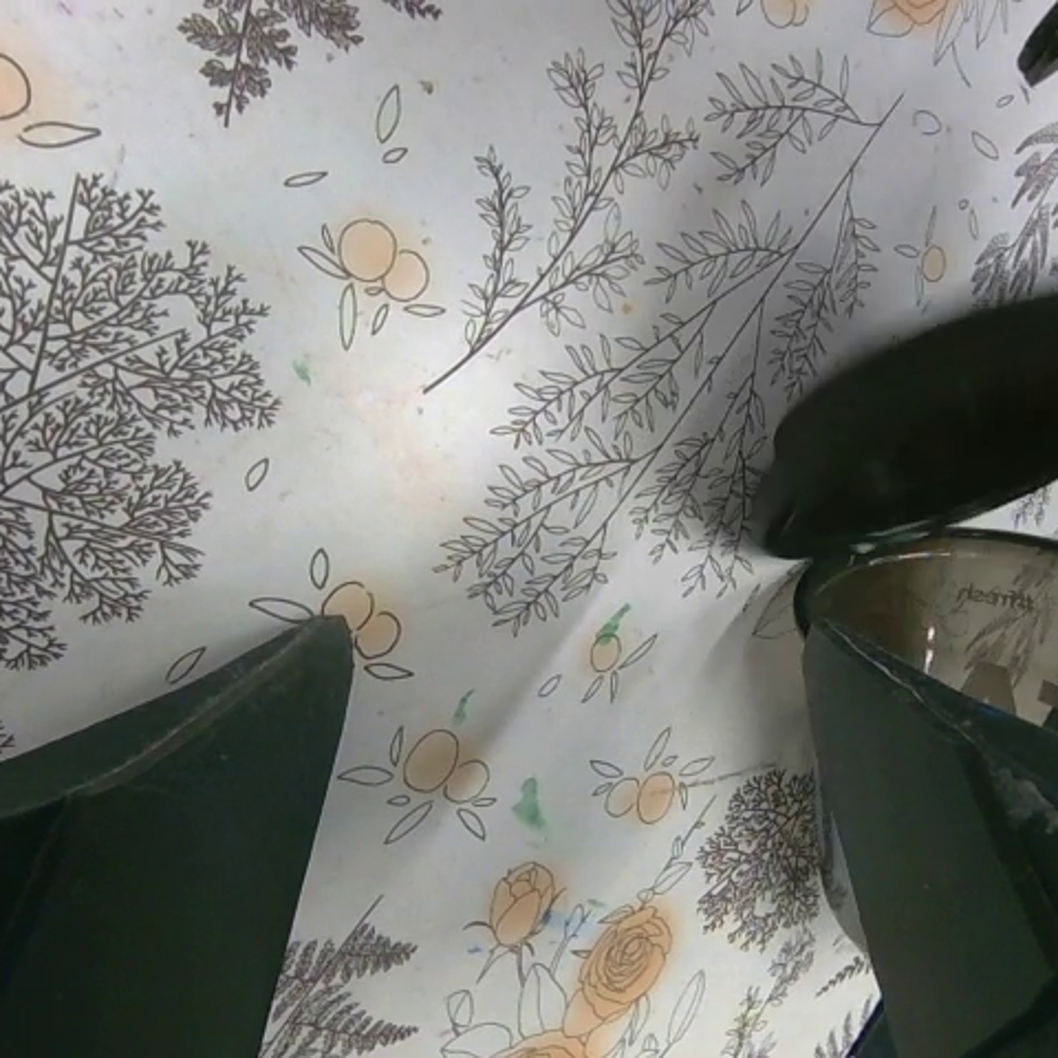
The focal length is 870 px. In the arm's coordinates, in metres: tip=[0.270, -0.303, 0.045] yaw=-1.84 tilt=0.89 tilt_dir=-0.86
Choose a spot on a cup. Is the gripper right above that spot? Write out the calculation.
Cup: pixel (1043, 640)
Spot straight below the gripper: (503, 608)
Offset right in the picture ≈ 0.133 m
Offset up in the picture ≈ -0.019 m
Picture right, in the arm's axes = (cos(yaw), sin(yaw)) = (cos(-1.84), sin(-1.84)) = (-0.266, -0.964)
Picture up, in the arm's axes = (-sin(yaw), cos(yaw)) = (0.964, -0.266)
Move = offset right * picture right + offset up * picture up = 0.133 * (-0.266, -0.964) + (-0.019) * (0.964, -0.266) = (-0.054, -0.123) m
Goal = tip + move = (0.270, -0.303) + (-0.054, -0.123) = (0.216, -0.426) m
Distance to move = sqrt((-0.054)^2 + (-0.123)^2) = 0.134 m
Lined up (within 0.02 m)? 0.134 >= 0.02, so no
